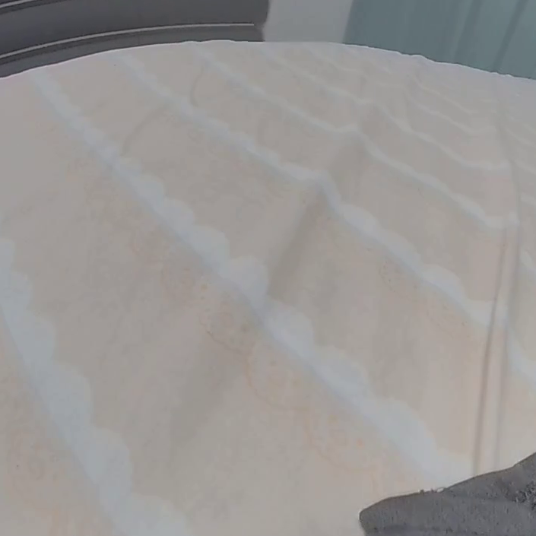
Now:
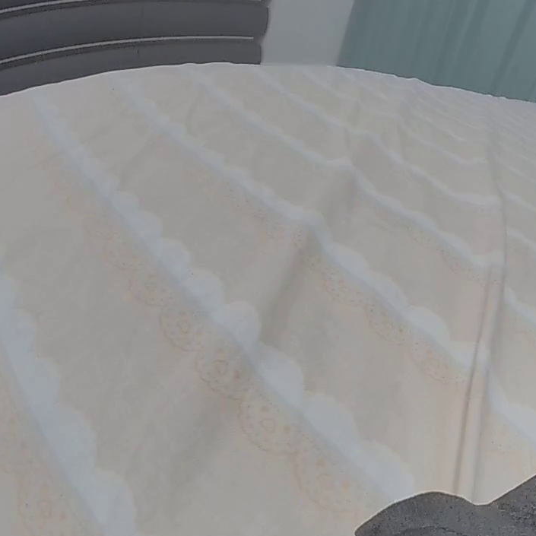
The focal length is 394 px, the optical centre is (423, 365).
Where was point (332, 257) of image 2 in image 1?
[341, 216]
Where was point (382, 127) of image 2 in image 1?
[388, 98]
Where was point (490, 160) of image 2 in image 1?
[498, 131]
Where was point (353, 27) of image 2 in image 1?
[355, 14]
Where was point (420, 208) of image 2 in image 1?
[430, 173]
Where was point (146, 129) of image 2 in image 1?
[148, 101]
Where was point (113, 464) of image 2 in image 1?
[110, 421]
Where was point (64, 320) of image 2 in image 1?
[62, 278]
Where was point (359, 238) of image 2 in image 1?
[368, 199]
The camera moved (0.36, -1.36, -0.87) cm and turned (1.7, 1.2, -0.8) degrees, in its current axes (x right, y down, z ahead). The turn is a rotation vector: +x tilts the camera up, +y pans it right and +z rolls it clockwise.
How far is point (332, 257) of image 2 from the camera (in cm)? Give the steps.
In image 1: (341, 216)
Lens distortion: too large to triangulate
Depth by eye ≈ 20.1 cm
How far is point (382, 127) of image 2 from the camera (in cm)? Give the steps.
In image 1: (388, 98)
Lens distortion: too large to triangulate
Depth by eye ≈ 35.6 cm
